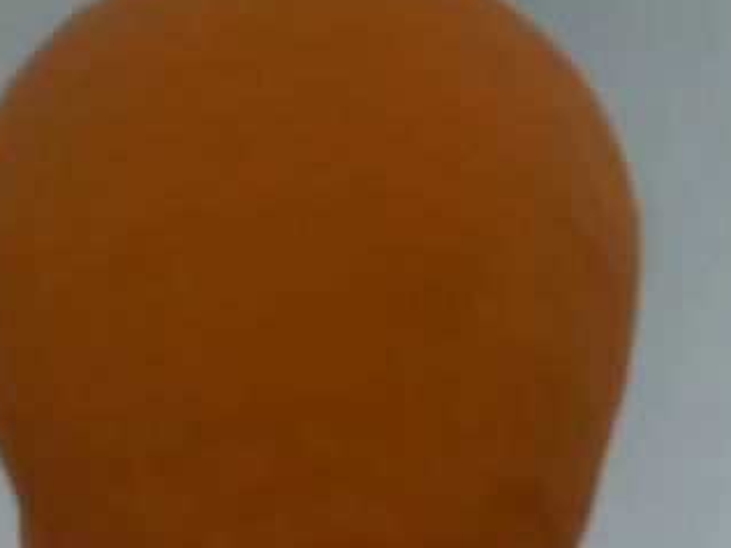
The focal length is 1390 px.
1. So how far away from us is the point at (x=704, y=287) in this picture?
0.289 metres
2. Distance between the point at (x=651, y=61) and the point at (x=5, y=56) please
0.127 metres
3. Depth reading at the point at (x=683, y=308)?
0.290 metres
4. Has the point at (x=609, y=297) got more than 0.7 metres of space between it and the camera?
No
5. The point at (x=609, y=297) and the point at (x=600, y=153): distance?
0.028 metres
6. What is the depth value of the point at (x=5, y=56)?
0.270 metres
